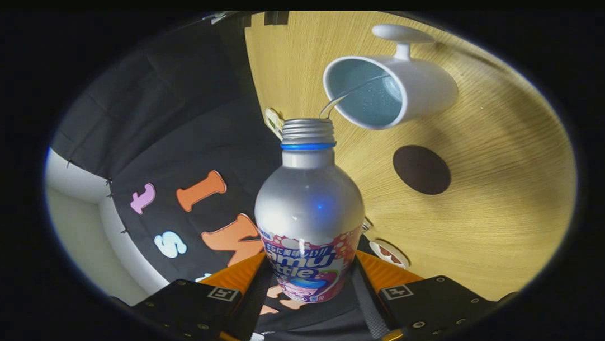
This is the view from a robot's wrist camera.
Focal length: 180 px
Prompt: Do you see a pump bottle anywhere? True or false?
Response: false

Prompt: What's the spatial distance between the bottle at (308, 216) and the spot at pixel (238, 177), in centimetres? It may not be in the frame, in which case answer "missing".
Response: approximately 60.6 cm

